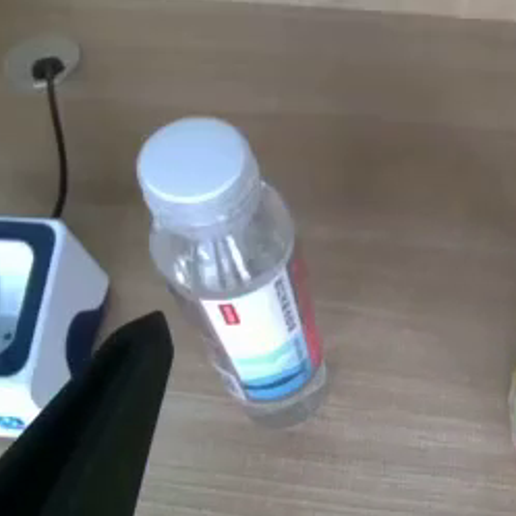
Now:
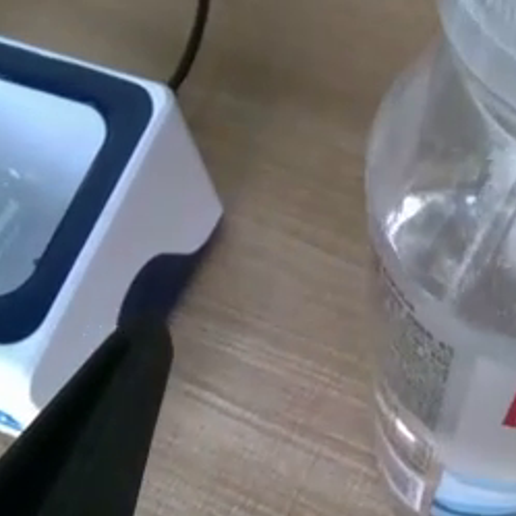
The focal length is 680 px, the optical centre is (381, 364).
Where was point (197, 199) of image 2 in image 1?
[93, 278]
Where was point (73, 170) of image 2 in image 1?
[19, 281]
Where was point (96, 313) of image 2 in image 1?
[54, 349]
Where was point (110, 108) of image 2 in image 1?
[32, 241]
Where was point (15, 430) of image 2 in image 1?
[22, 430]
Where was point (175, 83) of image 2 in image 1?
[57, 211]
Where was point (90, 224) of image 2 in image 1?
[38, 304]
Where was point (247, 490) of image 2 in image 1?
[164, 430]
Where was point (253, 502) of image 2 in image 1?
[169, 435]
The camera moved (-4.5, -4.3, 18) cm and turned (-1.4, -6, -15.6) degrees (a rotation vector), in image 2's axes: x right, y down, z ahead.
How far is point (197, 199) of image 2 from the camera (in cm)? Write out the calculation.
Match in image 1: (93, 278)
Lens distortion: small
With the camera's turn undone = (93, 278) rotated by (1.4, 6, 15.6) degrees = (206, 202)
Shift in x = 206 - 197 = 9 px, too small to triangulate
Estimated depth: about 23.4 cm
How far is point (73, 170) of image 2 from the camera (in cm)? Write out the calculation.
Match in image 1: (19, 281)
Lens distortion: small
With the camera's turn undone = (19, 281) rotated by (1.4, 6, 15.6) degrees = (139, 187)
Shift in x = 139 - 73 = 66 px
Pixels from centre = 139 - 381 = -242 px
Depth = (focal length * move right - pixels from centre * move ahead) / shift = (680 * (-4.5) - (-242) * 18) / 66 = (-3060 - (-4356)) / 66 = 1296 / 66 = 19.6 cm
